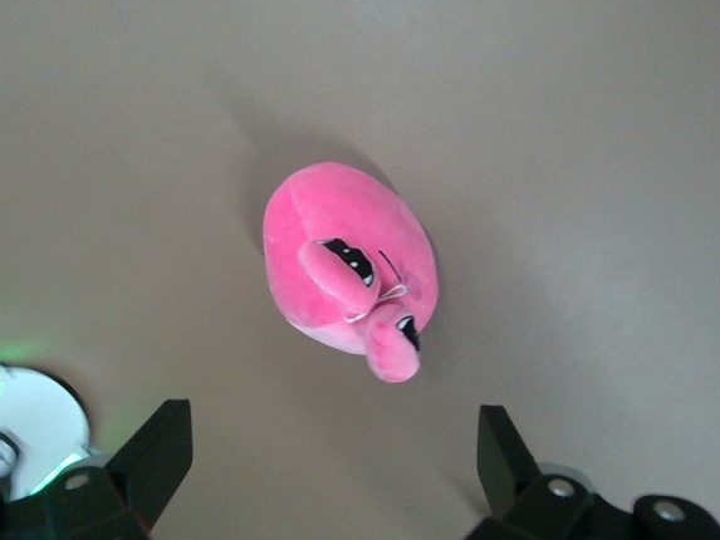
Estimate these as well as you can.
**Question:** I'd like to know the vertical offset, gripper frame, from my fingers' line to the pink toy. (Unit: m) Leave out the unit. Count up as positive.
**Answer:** 0.041

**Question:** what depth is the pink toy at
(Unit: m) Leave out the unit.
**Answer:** 0.325

